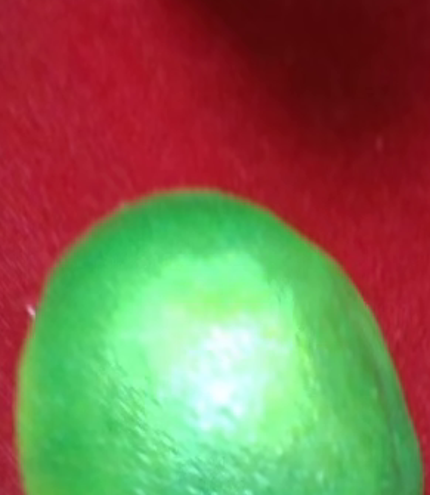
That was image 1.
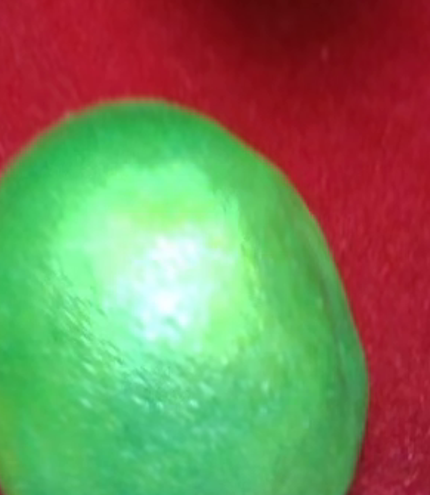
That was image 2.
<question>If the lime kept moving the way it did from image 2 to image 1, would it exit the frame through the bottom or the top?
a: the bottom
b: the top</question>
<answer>a: the bottom</answer>
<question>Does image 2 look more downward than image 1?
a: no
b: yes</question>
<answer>b: yes</answer>
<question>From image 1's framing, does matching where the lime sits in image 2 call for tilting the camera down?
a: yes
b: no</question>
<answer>a: yes</answer>
